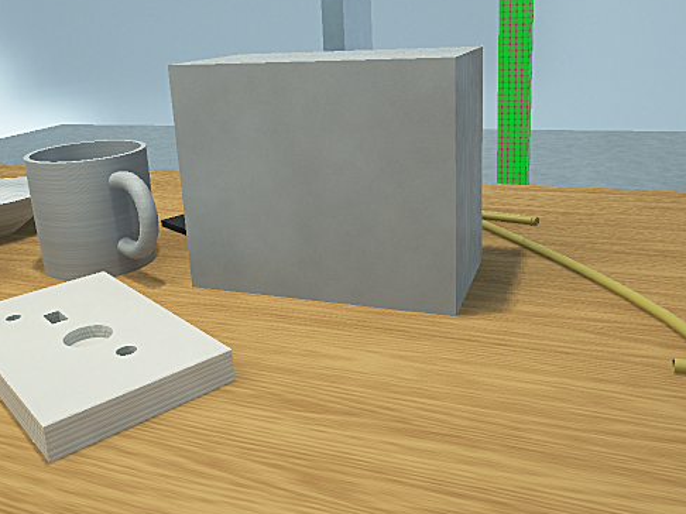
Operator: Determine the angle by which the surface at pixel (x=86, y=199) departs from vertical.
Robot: approximately 1 deg
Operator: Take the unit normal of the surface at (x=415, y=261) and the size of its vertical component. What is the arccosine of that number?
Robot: approximately 90 deg
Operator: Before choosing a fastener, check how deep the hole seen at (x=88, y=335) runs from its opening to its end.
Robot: approximately 0.006 m
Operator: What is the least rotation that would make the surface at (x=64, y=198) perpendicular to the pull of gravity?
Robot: approximately 90 deg
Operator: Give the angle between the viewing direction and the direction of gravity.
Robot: approximately 70 deg
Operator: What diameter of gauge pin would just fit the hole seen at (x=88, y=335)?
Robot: approximately 0.021 m
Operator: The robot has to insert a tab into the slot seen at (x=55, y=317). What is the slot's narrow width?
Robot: approximately 0.007 m
